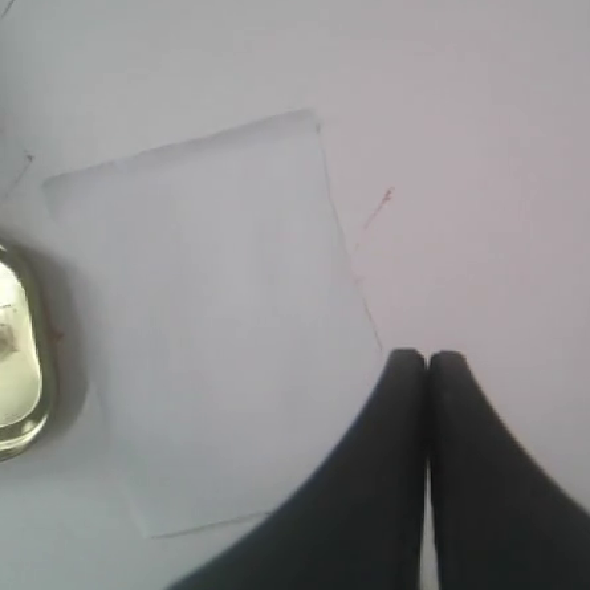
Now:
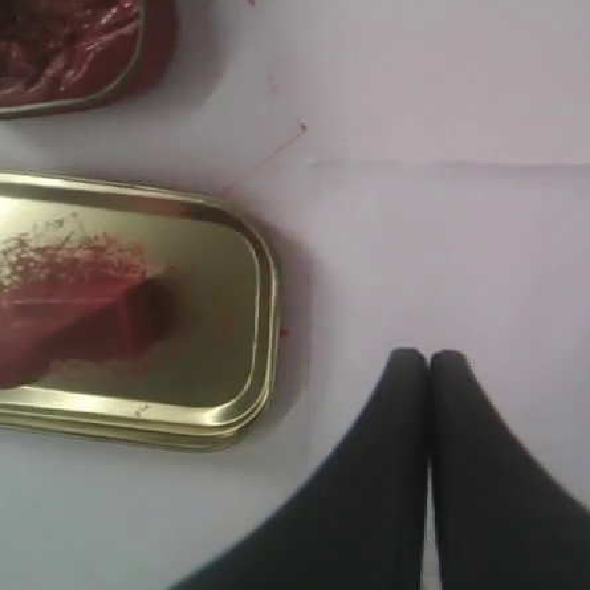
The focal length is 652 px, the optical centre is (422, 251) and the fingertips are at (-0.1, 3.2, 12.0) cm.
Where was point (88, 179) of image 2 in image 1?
out of view
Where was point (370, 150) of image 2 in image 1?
[89, 160]
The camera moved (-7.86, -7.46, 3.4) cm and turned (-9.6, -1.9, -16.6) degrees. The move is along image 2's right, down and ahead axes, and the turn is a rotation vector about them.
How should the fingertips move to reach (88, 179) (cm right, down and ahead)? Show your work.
Match in image 1: out of view, so can't triangulate
Depth by eye ≈ 21.1 cm
Right of the camera = (x − centre x) × depth / focal length = (88 − 422) × 21.1 / 652 = -10.8 cm
Down from the camera = (y − centre y) × depth / focal length = (179 − 251) × 21.1 / 652 = -2.3 cm
From the fingertips = (right, down, depth) − fingertips = (-10.8, -2.3, 21.1) − (-0.1, 3.2, 12.0) = (-10.7, -5.5, 9.1) cm
Is that point where the fingertips would close? no
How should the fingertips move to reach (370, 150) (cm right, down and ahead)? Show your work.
Match in image 1: (89, 160)
Lens distortion: small
Corrected for the turn = (89, 160) rotated by (9.6, 1.9, 16.6) degrees = (157, -45)
Shift in x = 157 − 370 = -213 px
Pixels from centre = 157 − 422 = -265 px
Depth = (focal length × move right − pixels from centre × move ahead) / shift = (652 × (-7.86) − (-265) × 3.4) / (-213) = (-5124.72 − (-901)) / (-213) = -4223.72 / (-213) = 19.8 cm
Right of the camera = (x − centre x) × depth / focal length = (370 − 422) × 19.8 / 652 = -1.6 cm
Down from the camera = (y − centre y) × depth / focal length = (150 − 251) × 19.8 / 652 = -3.1 cm
From the fingertips = (right, down, depth) − fingertips = (-1.6, -3.1, 19.8) − (-0.1, 3.2, 12.0) = (-1.5, -6.3, 7.8) cm
Is that point where the fingertips would close? no
